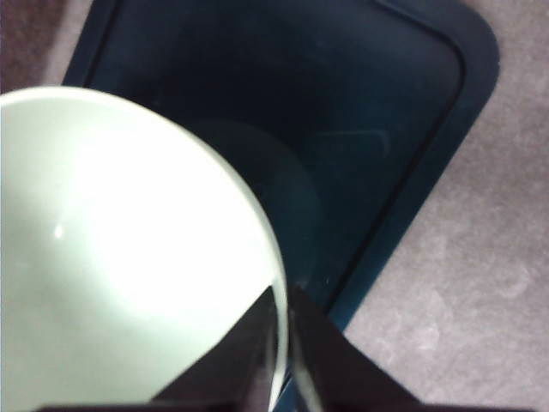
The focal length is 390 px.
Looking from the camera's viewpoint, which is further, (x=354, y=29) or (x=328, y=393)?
(x=354, y=29)

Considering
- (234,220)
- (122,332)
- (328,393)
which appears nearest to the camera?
(328,393)

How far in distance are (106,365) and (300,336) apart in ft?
0.342

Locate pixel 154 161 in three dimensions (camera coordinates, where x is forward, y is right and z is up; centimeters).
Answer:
(14.1, -4.6, 1.6)

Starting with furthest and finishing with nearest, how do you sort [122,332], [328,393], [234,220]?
[122,332], [234,220], [328,393]

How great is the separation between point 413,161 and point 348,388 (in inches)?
4.09

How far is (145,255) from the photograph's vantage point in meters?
0.161

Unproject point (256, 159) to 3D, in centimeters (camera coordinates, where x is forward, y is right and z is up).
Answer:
(16.4, -1.1, 1.9)

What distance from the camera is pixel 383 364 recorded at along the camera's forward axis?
0.171 metres

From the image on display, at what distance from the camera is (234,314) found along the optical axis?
0.473 feet

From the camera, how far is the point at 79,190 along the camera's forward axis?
15.2 cm

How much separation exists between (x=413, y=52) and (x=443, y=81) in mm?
16

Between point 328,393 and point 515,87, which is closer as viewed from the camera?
point 328,393

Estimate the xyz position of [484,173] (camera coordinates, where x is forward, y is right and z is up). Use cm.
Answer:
(15.3, 7.9, 1.2)

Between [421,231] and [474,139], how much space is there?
4.1cm

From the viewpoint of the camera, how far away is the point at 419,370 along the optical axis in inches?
6.64

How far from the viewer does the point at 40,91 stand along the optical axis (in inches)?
4.43

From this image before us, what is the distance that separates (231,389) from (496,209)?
5.11 inches

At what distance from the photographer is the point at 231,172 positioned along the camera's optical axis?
108mm

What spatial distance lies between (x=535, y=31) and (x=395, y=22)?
0.051m

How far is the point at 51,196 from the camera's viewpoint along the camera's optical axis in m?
0.151

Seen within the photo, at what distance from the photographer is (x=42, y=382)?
0.490 feet

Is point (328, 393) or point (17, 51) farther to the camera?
point (17, 51)
